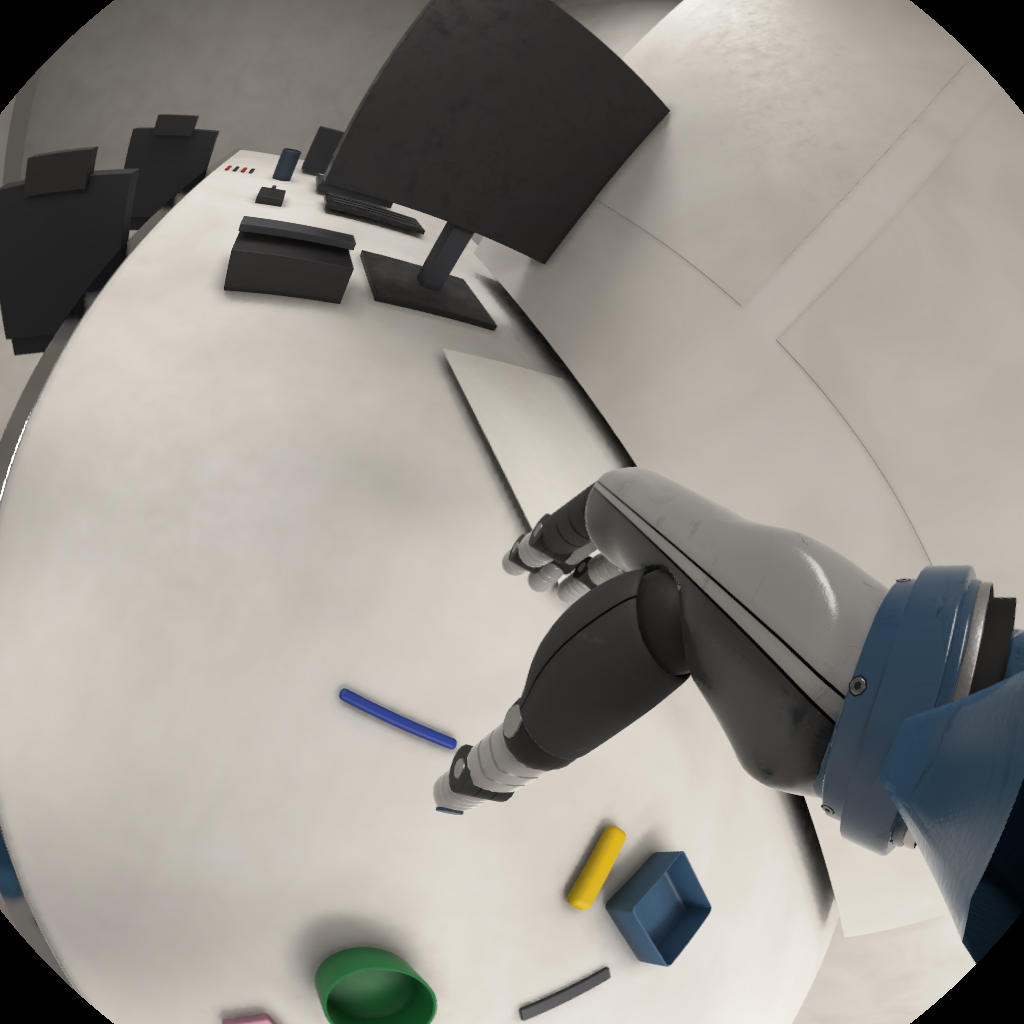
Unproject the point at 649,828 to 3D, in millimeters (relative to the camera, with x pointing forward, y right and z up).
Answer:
(391, 189, -436)

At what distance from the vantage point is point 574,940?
24.7cm

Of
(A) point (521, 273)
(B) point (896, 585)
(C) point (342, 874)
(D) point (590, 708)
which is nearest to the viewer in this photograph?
(B) point (896, 585)

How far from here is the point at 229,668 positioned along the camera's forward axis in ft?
0.900

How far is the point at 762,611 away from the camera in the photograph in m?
0.069

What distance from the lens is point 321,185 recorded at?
3.542ft

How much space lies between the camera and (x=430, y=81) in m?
0.421

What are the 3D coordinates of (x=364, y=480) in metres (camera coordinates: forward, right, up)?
(0.491, -0.195, 0.042)

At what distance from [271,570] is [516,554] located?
276 mm

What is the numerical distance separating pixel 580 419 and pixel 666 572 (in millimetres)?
846

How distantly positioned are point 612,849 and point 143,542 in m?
0.622

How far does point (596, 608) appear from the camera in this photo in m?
0.104

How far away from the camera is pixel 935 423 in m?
0.347

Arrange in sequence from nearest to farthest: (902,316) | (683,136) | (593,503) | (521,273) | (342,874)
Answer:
1. (593,503)
2. (342,874)
3. (902,316)
4. (683,136)
5. (521,273)

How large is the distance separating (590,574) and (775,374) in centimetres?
59.9

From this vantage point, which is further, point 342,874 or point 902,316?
point 902,316

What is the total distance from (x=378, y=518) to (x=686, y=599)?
1.432 ft

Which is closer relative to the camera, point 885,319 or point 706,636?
point 706,636

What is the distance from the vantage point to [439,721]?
0.362m

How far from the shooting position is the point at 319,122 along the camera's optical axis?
2238 mm

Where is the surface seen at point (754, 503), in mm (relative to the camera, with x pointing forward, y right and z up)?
(623, 445, 16)

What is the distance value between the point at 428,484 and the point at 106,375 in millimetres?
534

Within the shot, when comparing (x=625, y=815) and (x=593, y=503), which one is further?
(x=625, y=815)
